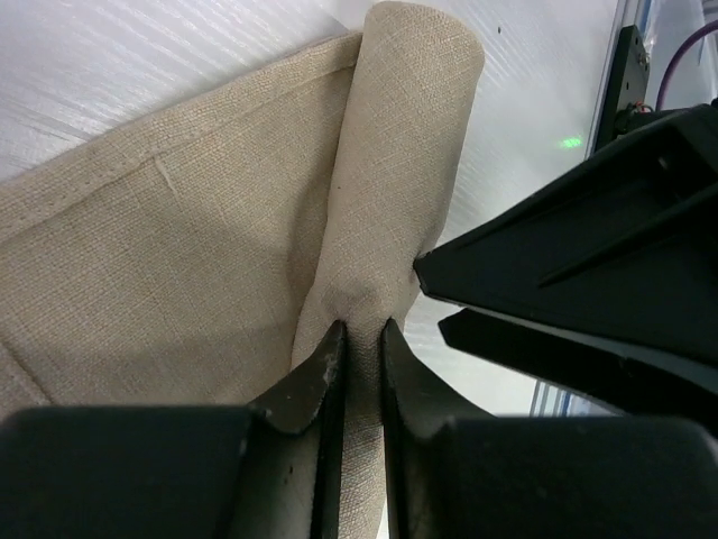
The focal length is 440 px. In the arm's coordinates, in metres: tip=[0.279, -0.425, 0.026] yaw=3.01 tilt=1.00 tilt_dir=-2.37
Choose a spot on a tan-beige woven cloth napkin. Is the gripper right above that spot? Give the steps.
Tan-beige woven cloth napkin: pixel (183, 255)
Going straight down, the gripper lands at: (360, 326)
Offset right in the image ≈ -0.051 m
Offset up in the image ≈ 0.028 m
Image right, in the arm's axes = (cos(yaw), sin(yaw)) = (cos(3.01), sin(3.01)) = (-0.991, 0.131)
Image up, in the arm's axes = (-sin(yaw), cos(yaw)) = (-0.131, -0.991)
Move = offset right * image right + offset up * image up = -0.051 * (-0.991, 0.131) + 0.028 * (-0.131, -0.991) = (0.047, -0.034) m
Goal = tip + move = (0.279, -0.425) + (0.047, -0.034) = (0.326, -0.459) m
Length of the move = sqrt(0.047^2 + (-0.034)^2) = 0.058 m
Lined up (within 0.02 m)? 0.058 >= 0.02, so no
